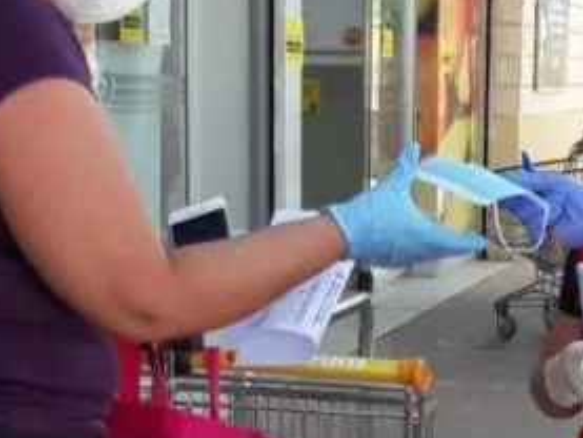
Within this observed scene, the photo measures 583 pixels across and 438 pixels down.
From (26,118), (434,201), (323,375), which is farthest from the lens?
(434,201)

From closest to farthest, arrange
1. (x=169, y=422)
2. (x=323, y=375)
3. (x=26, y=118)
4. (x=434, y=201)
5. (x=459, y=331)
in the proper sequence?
(x=26, y=118) < (x=169, y=422) < (x=323, y=375) < (x=459, y=331) < (x=434, y=201)

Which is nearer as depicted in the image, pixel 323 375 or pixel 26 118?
pixel 26 118

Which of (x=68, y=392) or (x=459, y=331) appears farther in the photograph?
(x=459, y=331)

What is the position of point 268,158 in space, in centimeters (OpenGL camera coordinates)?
(-11, 28, -753)

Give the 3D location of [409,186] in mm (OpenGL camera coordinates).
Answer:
(161, 45, -2148)

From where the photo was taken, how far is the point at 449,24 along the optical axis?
484 inches

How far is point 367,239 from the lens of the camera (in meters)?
2.01

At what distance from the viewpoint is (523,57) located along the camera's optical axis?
13.2 meters

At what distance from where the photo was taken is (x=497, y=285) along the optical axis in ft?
38.3

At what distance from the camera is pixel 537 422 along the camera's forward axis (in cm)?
744

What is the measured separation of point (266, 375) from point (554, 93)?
11760 millimetres

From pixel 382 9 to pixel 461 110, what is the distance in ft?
5.39

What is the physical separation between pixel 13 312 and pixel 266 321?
32.1 inches

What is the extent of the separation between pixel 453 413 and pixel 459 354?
152 centimetres

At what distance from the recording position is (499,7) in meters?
13.0

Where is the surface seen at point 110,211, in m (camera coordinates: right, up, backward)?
(-0.20, 0.01, -1.74)

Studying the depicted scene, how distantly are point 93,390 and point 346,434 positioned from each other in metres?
1.04

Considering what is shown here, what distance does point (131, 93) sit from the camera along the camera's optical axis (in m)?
6.96

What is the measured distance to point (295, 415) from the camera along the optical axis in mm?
2892

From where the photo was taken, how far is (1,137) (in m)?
1.71

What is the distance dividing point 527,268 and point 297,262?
10598 mm

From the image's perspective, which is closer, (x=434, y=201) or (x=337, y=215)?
(x=337, y=215)
